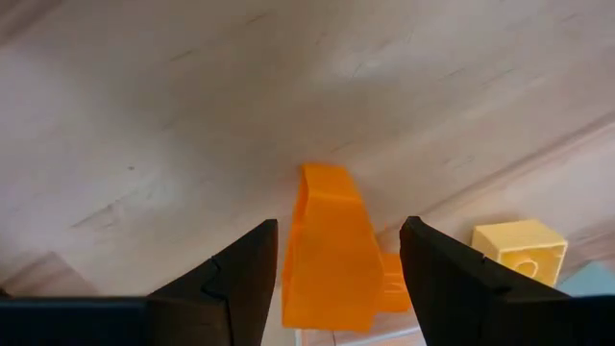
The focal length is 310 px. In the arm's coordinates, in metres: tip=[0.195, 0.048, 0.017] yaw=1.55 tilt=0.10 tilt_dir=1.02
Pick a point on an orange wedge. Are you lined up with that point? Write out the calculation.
Orange wedge: at (331, 244)
Spot straight below the gripper: (338, 230)
Gap right in the image ≈ -0.004 m
Gap up in the image ≈ -0.002 m
Image right, in the arm's axes = (cos(yaw), sin(yaw)) = (cos(1.55), sin(1.55)) = (0.021, 1.000)
Image up, in the arm's axes = (-sin(yaw), cos(yaw)) = (-1.000, 0.021)
Move = gap right × image right + gap up × image up = -0.004 × (0.021, 1.000) + (-0.002) × (-1.000, 0.021) = (0.002, -0.004) m
Goal = tip + move = (0.195, 0.048) + (0.002, -0.004) = (0.197, 0.044) m
Distance to move = √(0.002² + (-0.004)²) = 0.004 m
Lined up (within 0.02 m)? 0.004 < 0.02, so yes
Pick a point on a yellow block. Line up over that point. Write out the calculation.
Yellow block: at (520, 247)
Spot straight below the gripper: (338, 230)
Gap right in the image ≈ 0.082 m
Gap up in the image ≈ -0.021 m
Image right, in the arm's axes = (cos(yaw), sin(yaw)) = (cos(1.55), sin(1.55)) = (0.021, 1.000)
Image up, in the arm's axes = (-sin(yaw), cos(yaw)) = (-1.000, 0.021)
Move = gap right × image right + gap up × image up = 0.082 × (0.021, 1.000) + (-0.021) × (-1.000, 0.021) = (0.023, 0.082) m
Goal = tip + move = (0.195, 0.048) + (0.023, 0.082) = (0.218, 0.130) m
Distance to move = √(0.023² + 0.082²) = 0.085 m
Already lined up (within 0.02 m)? 0.085 ≥ 0.02, so no
